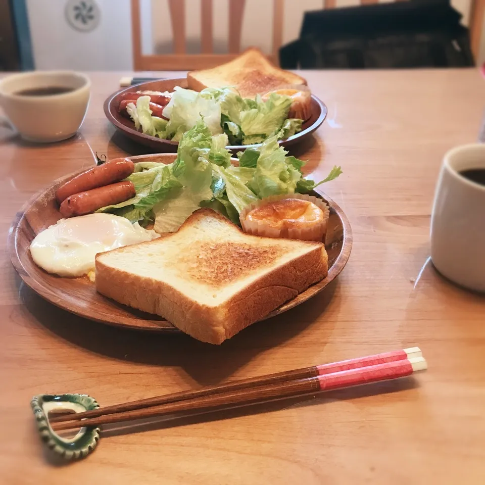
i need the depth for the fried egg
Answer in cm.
About 58.3cm
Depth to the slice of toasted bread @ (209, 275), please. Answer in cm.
About 53.0cm
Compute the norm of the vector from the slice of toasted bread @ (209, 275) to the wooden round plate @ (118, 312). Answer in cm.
About 6.8cm
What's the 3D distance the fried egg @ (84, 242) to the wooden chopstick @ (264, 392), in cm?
About 19.7cm
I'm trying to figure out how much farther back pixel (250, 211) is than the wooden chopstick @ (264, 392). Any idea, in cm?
About 13.3cm
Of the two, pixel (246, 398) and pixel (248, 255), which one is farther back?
Pixel (248, 255)
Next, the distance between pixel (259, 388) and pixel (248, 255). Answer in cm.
About 10.9cm
